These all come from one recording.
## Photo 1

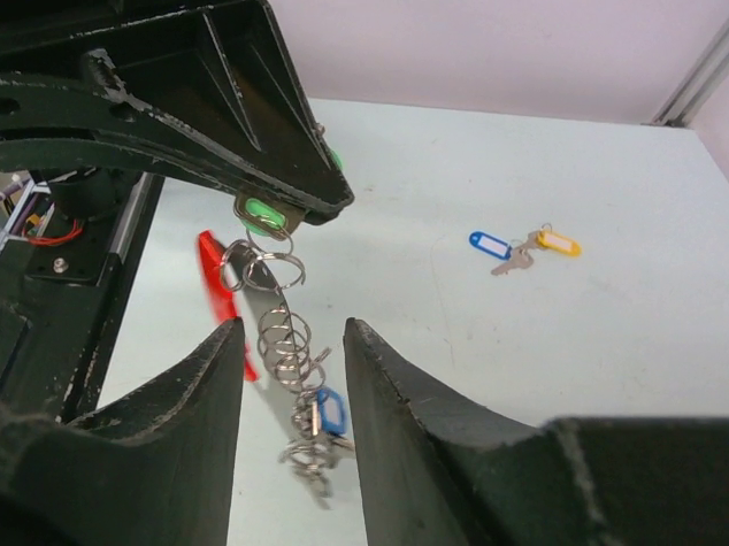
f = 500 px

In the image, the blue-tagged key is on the right.
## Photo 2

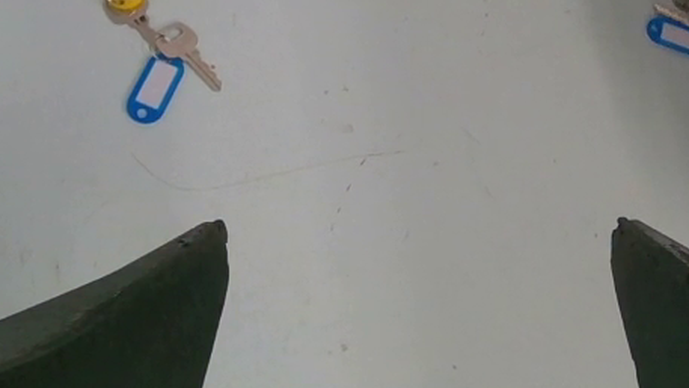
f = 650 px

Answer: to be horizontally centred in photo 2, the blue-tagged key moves right.
